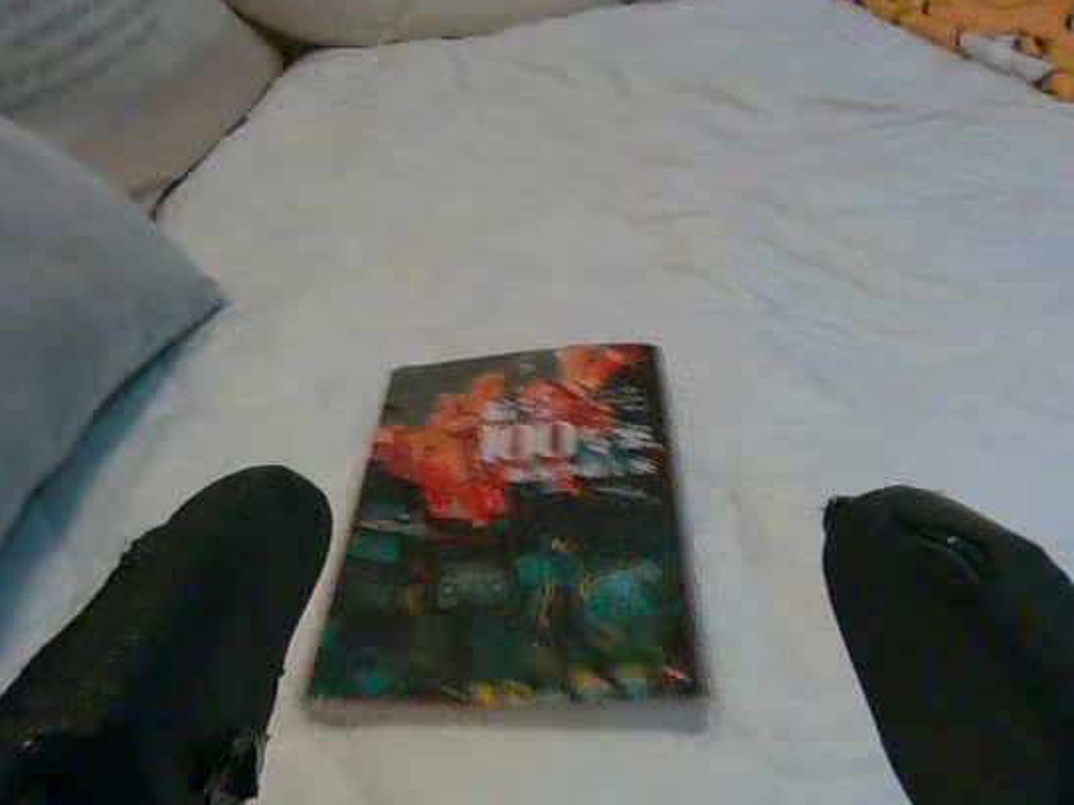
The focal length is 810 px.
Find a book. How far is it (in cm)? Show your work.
Location: (515, 576)
Edges: (348, 534), (678, 520)
Apparent size = √((678 - 348)² + (534 - 520)²) = 330 px
Physical size ≈ 13.8 cm
Distance from the camera = focal length × physical size / apparent size = 810 × 13.8 / 330 = 33.9 cm
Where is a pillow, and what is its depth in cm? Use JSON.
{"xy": [26, 287], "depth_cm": 38.1}
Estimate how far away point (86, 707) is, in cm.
5.9
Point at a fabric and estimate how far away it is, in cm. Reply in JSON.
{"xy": [1065, 36], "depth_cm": 70.5}
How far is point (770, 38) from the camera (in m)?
0.850
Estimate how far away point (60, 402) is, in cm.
38.9
